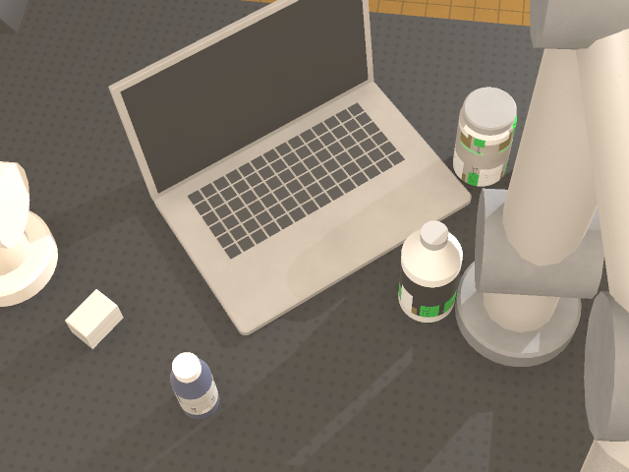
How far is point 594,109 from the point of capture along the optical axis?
688 millimetres

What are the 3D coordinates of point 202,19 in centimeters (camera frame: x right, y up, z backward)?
(-16.2, 31.4, -145.4)

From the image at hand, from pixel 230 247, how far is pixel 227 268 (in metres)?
0.030

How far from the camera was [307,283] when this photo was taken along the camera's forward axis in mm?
1222

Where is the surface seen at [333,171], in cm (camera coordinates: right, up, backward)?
(2.5, 8.3, -130.0)

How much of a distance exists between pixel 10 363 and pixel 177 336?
20.2cm

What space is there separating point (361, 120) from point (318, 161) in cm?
8.5

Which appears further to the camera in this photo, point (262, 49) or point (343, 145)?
point (343, 145)

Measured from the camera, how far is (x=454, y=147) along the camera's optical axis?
1325 millimetres

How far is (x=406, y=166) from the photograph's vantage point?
4.263ft

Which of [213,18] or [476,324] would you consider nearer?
[476,324]

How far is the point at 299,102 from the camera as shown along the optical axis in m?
1.315

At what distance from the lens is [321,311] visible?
3.990 feet

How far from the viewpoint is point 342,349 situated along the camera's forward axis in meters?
1.190

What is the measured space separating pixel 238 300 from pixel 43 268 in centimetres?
24.2

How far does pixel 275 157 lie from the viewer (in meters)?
1.314
